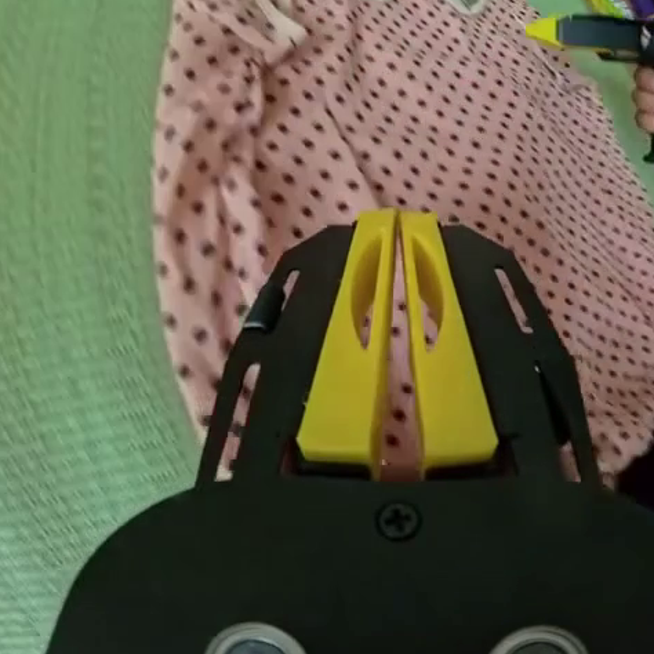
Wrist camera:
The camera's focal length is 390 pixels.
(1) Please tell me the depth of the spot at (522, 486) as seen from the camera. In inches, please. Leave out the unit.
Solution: 2.1
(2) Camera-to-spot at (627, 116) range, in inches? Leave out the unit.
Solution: 14.7
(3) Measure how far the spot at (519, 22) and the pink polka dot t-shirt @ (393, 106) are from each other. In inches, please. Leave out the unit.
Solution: 10.0
